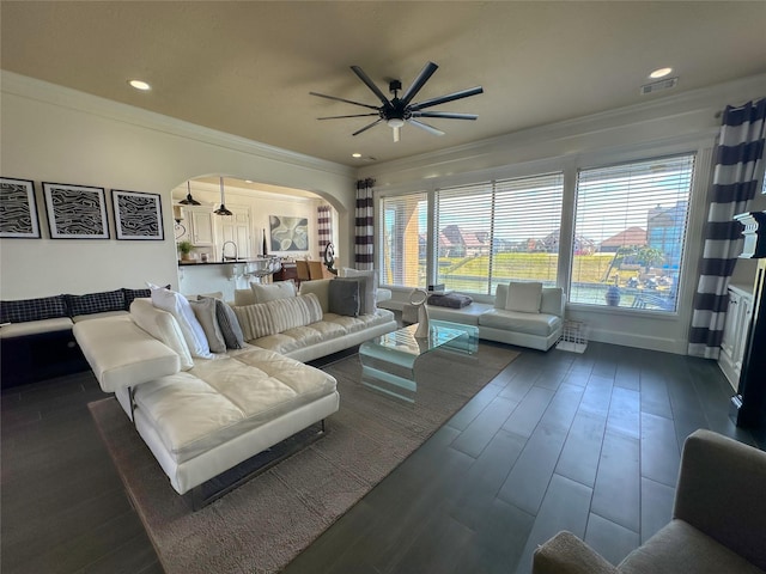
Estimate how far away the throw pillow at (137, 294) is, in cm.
368.2
